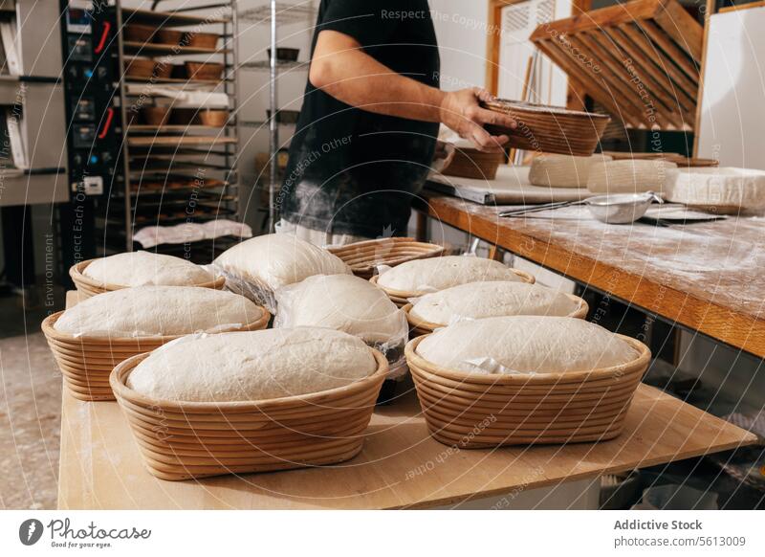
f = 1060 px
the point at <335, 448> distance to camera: 43 in
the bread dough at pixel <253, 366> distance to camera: 42 in
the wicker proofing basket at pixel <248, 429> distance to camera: 41 in
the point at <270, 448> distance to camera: 42 in
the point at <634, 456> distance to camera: 45 in
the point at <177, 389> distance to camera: 41 in
